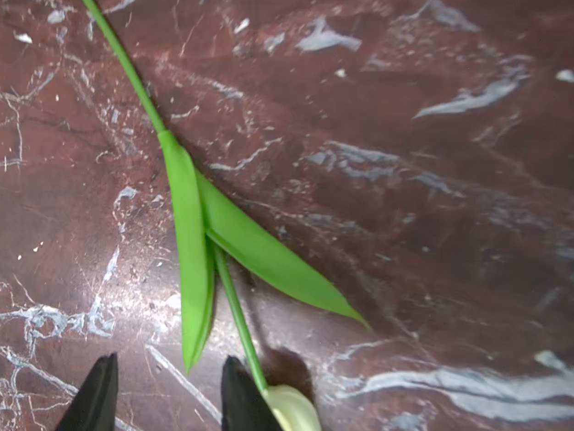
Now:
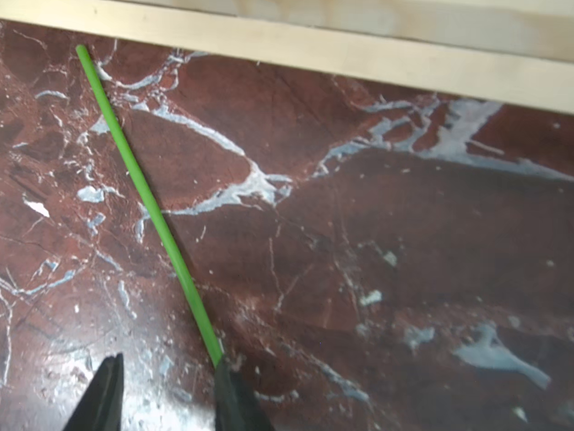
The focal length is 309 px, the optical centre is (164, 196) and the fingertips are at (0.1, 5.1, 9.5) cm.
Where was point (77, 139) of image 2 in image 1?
out of view
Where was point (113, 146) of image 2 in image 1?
out of view
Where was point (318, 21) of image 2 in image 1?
out of view
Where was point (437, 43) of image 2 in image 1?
out of view
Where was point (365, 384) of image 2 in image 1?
[240, 86]
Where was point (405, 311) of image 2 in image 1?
[264, 27]
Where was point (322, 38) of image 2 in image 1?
out of view
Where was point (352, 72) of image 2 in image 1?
out of view
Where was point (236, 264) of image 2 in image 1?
[153, 33]
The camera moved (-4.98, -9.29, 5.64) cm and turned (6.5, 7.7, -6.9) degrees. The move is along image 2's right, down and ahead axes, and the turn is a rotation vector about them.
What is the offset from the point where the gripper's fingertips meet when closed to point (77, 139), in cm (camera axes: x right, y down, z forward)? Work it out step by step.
Same point in image 1: out of view, so can't triangulate
Estimated depth ~ 14.7 cm
Right of the camera ~ -4.2 cm
Down from the camera ~ -2.5 cm
From the fingertips = (right, down, depth) - fingertips = (-4.2, -2.5, 14.7) - (0.1, 5.1, 9.5) = (-4.3, -7.6, 5.2) cm
Would closing now pinch that exact spot? no
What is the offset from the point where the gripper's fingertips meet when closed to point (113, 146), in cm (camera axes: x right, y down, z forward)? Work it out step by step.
Same point in image 1: out of view, so can't triangulate
Estimated depth ~ 14.2 cm
Right of the camera ~ -2.3 cm
Down from the camera ~ -2.1 cm
From the fingertips = (right, down, depth) - fingertips = (-2.3, -2.1, 14.2) - (0.1, 5.1, 9.5) = (-2.4, -7.2, 4.7) cm
Would closing now pinch that exact spot? no
